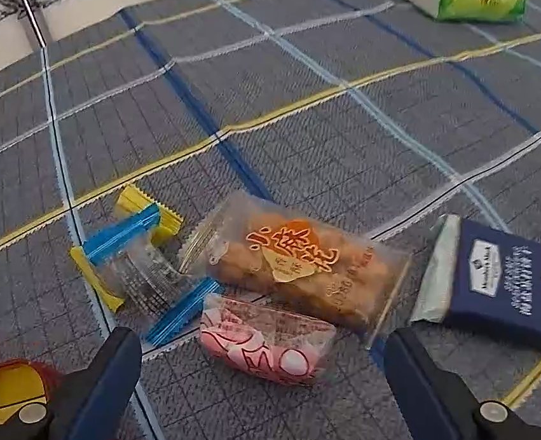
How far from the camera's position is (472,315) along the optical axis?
15.3 cm

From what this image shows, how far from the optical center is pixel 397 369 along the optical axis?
96 millimetres

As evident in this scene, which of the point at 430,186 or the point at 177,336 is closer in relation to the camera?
the point at 177,336

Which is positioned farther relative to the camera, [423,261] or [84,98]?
[84,98]

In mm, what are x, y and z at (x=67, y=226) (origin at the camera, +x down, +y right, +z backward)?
(3, -123, -214)

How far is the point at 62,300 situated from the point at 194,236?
0.082 m

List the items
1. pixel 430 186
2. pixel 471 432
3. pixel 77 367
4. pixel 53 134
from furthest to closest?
pixel 53 134, pixel 430 186, pixel 77 367, pixel 471 432

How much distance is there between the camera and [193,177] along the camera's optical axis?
9.05 inches

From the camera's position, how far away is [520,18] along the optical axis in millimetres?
352

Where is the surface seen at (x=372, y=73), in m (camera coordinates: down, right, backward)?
(-0.115, 0.080, -0.285)

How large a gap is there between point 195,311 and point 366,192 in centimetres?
11.3

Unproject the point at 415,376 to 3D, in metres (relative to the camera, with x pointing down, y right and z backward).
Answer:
(0.038, 0.036, -0.086)

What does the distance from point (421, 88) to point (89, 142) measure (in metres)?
0.251

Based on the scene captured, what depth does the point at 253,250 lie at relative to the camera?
0.176m

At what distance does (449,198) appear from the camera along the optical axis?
210mm

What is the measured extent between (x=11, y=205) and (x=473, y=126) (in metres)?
0.330

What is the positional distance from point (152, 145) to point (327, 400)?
0.621ft

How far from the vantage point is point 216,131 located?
251mm

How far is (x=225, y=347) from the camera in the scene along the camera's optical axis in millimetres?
138

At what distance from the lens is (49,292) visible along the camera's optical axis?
0.615 feet

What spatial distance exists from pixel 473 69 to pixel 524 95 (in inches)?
2.02

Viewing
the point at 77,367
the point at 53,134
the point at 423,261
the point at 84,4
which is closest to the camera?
the point at 77,367

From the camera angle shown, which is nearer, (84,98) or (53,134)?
(53,134)
